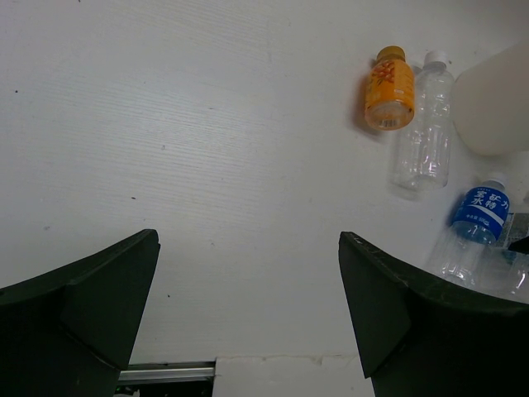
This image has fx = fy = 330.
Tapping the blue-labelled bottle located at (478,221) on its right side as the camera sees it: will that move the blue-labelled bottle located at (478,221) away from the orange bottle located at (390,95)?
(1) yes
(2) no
(2)
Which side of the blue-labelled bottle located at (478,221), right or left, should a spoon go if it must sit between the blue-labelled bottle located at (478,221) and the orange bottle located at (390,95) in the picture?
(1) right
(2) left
(2)
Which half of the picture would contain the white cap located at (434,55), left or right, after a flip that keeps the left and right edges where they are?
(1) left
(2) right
(2)
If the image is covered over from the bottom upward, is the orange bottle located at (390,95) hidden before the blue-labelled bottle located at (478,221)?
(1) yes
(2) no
(2)
